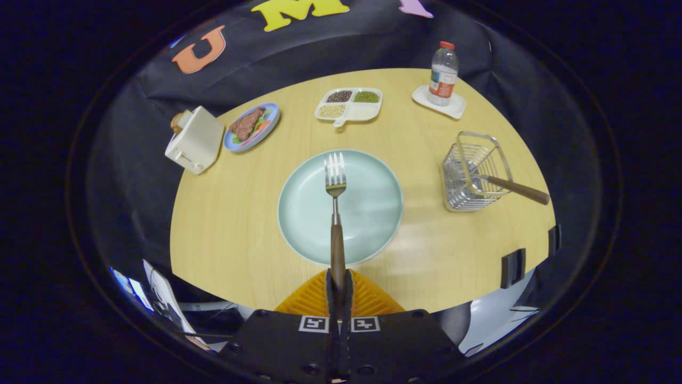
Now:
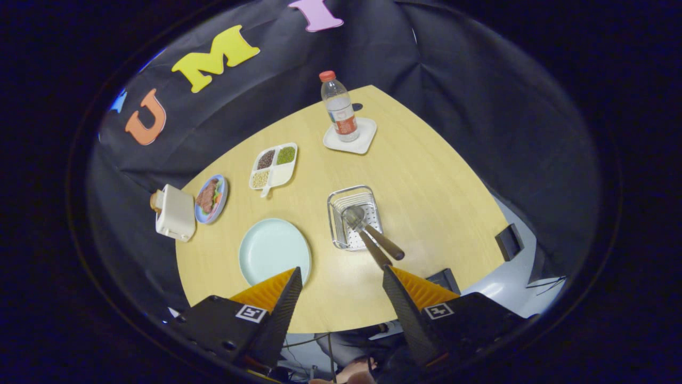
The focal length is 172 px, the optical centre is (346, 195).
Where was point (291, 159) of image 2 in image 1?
[375, 101]
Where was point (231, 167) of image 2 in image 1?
[287, 99]
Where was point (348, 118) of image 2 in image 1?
[451, 84]
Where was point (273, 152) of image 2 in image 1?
[349, 92]
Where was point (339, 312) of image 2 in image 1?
[411, 287]
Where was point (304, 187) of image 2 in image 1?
[391, 130]
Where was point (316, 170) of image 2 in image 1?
[405, 118]
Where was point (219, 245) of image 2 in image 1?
[245, 179]
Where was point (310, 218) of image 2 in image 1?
[398, 162]
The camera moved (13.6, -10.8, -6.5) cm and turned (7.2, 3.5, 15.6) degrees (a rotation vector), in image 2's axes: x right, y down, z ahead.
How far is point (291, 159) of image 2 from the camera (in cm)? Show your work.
Same point in image 1: (375, 101)
Lens distortion: too large to triangulate
Estimated depth: about 45.9 cm
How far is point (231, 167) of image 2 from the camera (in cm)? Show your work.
Same point in image 1: (287, 99)
Lens distortion: too large to triangulate
Estimated depth: about 54.9 cm
